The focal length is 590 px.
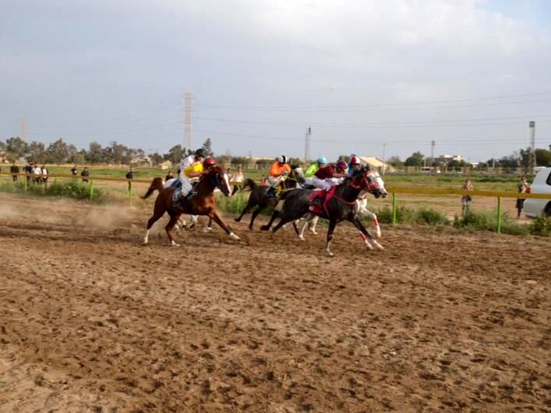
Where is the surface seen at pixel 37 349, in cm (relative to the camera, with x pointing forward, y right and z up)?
(624, -254, -153)

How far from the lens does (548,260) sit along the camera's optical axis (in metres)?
12.1

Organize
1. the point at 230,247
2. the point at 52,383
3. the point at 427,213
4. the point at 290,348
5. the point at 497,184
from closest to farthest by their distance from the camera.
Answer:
the point at 52,383 → the point at 290,348 → the point at 230,247 → the point at 427,213 → the point at 497,184

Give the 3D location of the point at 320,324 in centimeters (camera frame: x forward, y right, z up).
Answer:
(721, 56, -145)

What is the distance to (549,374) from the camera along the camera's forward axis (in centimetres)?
560

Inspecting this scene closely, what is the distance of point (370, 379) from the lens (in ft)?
17.9

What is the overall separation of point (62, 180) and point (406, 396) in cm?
2908

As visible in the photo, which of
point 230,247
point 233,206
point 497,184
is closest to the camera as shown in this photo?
point 230,247

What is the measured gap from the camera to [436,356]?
6.12 m

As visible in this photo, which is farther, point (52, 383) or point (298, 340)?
point (298, 340)

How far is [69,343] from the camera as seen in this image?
254 inches

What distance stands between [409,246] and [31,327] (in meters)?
9.30

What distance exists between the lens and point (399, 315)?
7689mm

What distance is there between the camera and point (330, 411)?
480 cm

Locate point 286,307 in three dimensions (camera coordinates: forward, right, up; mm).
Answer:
(8026, 149, -1386)

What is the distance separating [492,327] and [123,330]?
4444mm

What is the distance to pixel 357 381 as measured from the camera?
5416 millimetres

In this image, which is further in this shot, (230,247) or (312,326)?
(230,247)

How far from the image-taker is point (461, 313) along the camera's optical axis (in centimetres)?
782

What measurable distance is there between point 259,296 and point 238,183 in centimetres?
1222

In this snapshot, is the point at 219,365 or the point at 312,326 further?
the point at 312,326

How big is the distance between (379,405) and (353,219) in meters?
8.61

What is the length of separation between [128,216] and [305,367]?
16.0 metres
